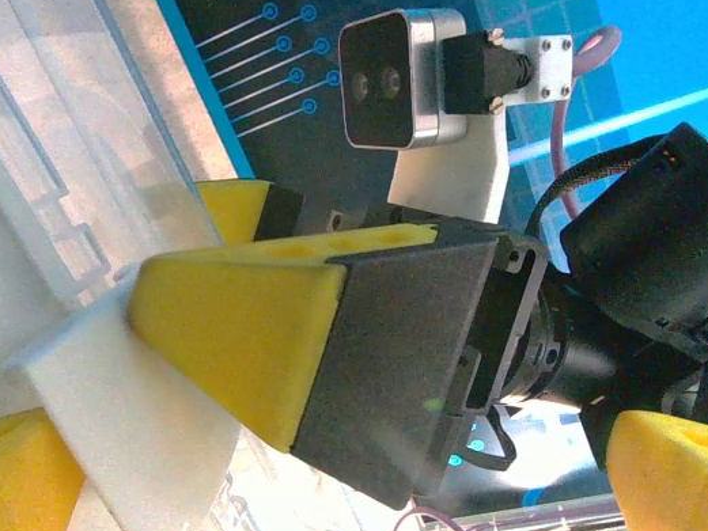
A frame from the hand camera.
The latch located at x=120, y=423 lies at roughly 0.09 m from the camera.
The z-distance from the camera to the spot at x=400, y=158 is 0.19 m.
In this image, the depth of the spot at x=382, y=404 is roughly 0.10 m.
